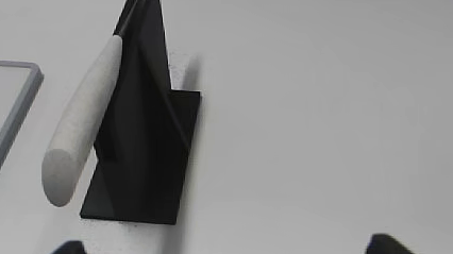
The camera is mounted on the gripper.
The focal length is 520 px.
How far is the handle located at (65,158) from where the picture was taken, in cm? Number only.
27.2
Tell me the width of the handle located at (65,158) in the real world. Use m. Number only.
0.021
